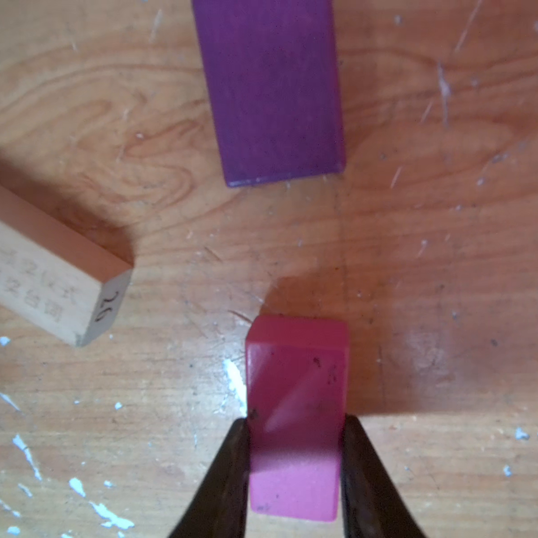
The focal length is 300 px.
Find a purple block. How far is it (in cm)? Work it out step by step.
Position in the image: (268, 41)
Opposite edges: (209, 94), (338, 79)
Size in the image = √((338 − 209)² + (94 − 79)²) = 130 px
Real size ≈ 2.9 cm
Distance = focal length × real size ÷ size in the image = 300 × 2.9 ÷ 130 = 6.7 cm
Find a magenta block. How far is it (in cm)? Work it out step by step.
Position in the image: (295, 348)
Opposite edges: (248, 415), (343, 421)
Size in the image = √((343 − 248)² + (421 − 415)²) = 95 px
Real size ≈ 2.7 cm
Distance = focal length × real size ÷ size in the image = 300 × 2.7 ÷ 95 = 8.5 cm
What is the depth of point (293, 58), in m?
0.06
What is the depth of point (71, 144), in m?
0.09
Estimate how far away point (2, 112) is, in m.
0.09
